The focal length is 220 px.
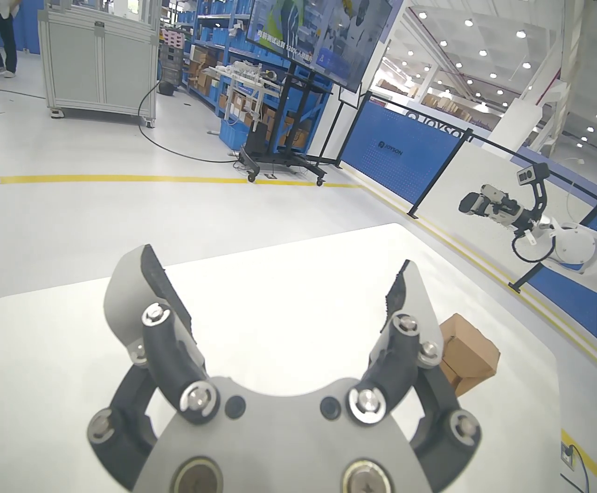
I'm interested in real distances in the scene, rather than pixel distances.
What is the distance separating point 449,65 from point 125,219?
672.2cm

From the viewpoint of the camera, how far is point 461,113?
4.058 meters

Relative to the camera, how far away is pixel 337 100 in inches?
112.53

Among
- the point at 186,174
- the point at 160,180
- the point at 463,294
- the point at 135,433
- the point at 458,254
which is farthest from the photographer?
the point at 458,254

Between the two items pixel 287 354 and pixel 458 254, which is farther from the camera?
pixel 458 254

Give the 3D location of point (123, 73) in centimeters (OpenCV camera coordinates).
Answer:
(-161.2, -175.9, 206.6)

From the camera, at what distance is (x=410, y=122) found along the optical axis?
2.859 m

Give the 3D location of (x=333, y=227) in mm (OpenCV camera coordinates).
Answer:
(441, -213, 2030)

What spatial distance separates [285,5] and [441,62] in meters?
4.996

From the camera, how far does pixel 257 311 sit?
0.313m

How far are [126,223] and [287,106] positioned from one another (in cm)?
205.4

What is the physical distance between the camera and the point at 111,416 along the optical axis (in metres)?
0.064

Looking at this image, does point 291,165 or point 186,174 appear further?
point 291,165

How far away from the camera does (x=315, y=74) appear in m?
2.182

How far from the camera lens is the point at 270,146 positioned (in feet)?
8.160

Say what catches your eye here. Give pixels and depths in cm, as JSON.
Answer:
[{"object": "carton", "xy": [466, 355], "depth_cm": 30.4}]

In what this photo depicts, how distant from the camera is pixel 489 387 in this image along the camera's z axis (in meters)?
0.371

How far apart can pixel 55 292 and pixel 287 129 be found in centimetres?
291.8
